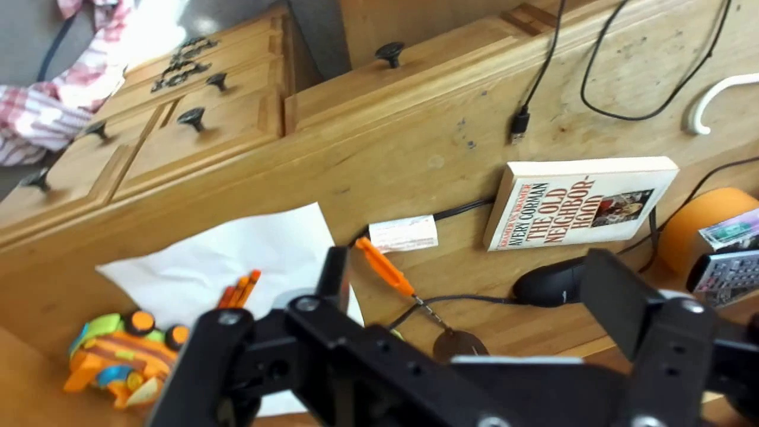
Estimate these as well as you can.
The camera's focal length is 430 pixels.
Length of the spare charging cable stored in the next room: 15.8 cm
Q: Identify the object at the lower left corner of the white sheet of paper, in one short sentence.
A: It is a colourful toy vehicle, mostly orange.
Q: What is the longest measurement of the white book at pixel (584,205) in metres?
A: around 0.180 metres
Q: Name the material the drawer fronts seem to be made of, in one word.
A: Wood
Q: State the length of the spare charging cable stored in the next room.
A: 15.8 cm
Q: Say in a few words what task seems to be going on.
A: Robot handling tabletop objects
